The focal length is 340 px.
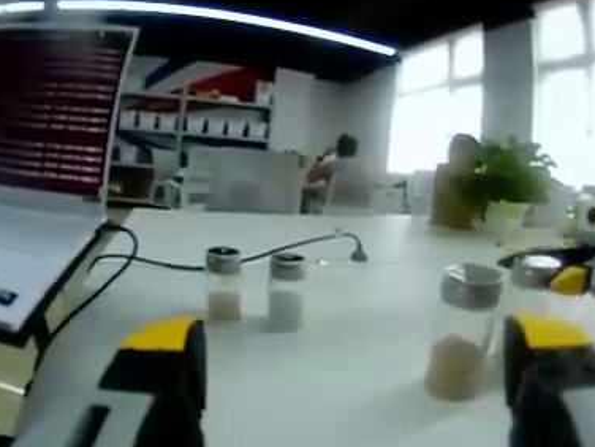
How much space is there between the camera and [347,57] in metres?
5.113

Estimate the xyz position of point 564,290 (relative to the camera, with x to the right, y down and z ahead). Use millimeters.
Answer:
(263, 81, 251)

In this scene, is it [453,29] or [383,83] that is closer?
[453,29]

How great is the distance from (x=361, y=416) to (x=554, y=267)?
0.243 metres

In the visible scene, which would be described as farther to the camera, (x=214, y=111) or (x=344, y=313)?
(x=214, y=111)

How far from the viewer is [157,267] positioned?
0.576 m

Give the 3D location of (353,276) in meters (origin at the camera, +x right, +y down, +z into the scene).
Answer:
(0.104, 0.102, 0.620)

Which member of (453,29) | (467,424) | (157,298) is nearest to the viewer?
(467,424)

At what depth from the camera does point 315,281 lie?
0.588m

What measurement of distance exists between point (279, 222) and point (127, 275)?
673mm

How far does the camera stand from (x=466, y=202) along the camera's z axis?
1.108 meters

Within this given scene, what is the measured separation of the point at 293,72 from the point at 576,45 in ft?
14.655

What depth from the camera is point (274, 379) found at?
0.979 feet

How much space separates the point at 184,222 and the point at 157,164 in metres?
2.643

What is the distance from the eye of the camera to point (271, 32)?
4525 millimetres

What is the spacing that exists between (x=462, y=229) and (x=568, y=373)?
1249 mm

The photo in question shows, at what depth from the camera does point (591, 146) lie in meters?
1.758

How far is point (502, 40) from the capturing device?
247.4cm

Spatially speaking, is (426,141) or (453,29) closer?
(453,29)

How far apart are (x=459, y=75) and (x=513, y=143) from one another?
280.7cm

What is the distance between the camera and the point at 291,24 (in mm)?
3323

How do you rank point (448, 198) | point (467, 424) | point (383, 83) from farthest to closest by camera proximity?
1. point (383, 83)
2. point (448, 198)
3. point (467, 424)

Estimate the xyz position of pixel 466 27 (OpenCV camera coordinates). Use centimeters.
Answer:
(186.7, -221.3, 291.9)
